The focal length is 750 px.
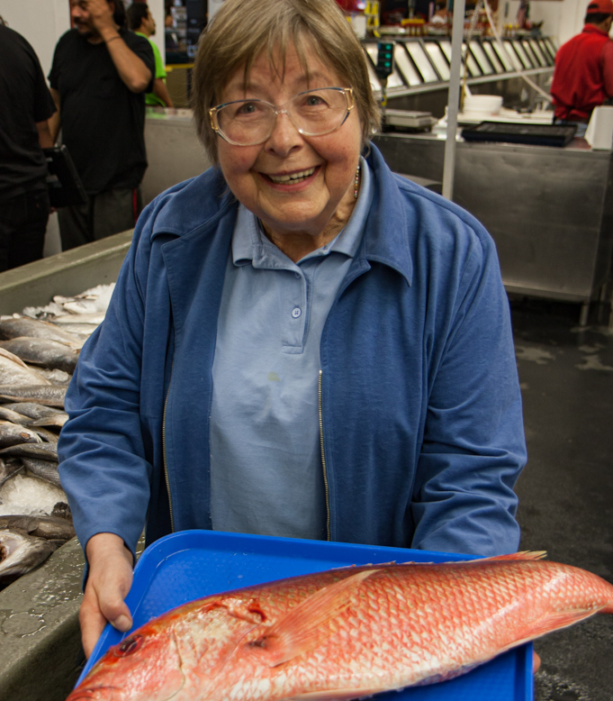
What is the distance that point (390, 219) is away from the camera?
4.21ft

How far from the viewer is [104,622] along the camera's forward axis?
1.11m

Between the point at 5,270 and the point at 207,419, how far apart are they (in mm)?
3020

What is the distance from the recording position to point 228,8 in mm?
1193

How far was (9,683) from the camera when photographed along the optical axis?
1.49 m

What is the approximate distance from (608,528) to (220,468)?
8.36 ft

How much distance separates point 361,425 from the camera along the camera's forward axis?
1.27m

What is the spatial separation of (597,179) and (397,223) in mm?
4593

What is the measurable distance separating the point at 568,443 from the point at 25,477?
2848mm

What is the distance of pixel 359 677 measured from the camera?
3.13 ft

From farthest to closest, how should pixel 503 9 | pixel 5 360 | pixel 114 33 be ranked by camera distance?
pixel 503 9 → pixel 114 33 → pixel 5 360

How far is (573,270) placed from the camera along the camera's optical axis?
5.65 meters

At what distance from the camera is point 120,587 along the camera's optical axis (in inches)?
43.9

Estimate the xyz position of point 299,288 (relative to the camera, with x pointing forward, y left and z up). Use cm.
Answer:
(132, 1, 11)

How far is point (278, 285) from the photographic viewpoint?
1331mm

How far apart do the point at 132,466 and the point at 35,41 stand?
17.5ft

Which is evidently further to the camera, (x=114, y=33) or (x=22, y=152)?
(x=114, y=33)

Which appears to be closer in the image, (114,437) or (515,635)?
(515,635)

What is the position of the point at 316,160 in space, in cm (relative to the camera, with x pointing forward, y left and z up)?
(123, -2, 31)

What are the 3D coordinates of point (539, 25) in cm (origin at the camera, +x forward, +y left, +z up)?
(1602, -501, 697)

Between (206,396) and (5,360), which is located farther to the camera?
(5,360)

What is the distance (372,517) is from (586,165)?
15.5 ft

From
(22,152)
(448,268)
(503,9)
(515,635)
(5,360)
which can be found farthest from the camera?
(503,9)
